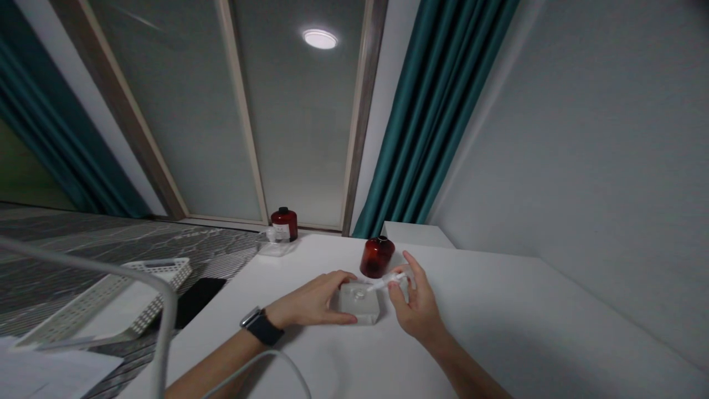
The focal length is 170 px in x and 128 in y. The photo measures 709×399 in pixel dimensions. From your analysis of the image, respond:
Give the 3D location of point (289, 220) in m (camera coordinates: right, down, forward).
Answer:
(-0.196, 0.075, 0.532)

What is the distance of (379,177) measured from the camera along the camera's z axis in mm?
1179

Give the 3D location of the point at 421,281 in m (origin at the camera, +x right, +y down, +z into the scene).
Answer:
(0.098, 0.154, 0.254)

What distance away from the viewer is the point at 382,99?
1.00 m

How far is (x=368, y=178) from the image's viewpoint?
1.24 meters

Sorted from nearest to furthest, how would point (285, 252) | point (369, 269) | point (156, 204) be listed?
point (369, 269) → point (285, 252) → point (156, 204)

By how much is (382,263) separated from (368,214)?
94.6cm

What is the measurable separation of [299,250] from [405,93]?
1067 millimetres

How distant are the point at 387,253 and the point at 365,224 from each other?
1.01m

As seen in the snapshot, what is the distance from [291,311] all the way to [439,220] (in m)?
1.35

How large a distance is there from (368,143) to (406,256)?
1.08 metres

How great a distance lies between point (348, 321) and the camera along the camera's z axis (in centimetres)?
28.3

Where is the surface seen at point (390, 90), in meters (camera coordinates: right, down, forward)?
(0.200, -0.823, 0.962)

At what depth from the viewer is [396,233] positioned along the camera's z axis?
1.21 metres

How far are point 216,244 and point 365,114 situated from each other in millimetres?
1214

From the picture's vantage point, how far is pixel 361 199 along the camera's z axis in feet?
4.49

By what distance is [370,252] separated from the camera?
16.50 inches

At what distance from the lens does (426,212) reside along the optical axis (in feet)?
4.33

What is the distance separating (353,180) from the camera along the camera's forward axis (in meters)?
1.33

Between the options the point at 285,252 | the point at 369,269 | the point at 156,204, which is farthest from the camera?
the point at 156,204

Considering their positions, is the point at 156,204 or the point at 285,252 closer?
the point at 285,252

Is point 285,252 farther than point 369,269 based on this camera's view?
Yes
